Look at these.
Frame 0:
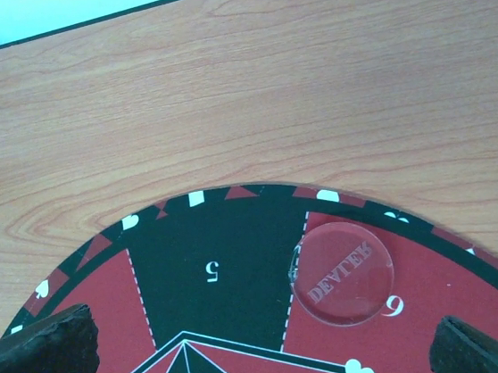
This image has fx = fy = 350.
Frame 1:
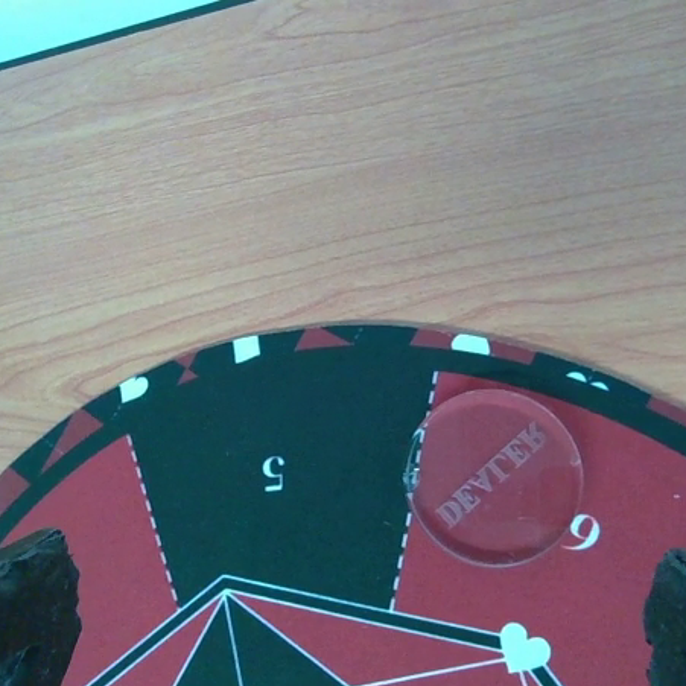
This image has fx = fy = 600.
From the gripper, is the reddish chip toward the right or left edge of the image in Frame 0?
right
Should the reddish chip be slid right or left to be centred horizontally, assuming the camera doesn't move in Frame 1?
left
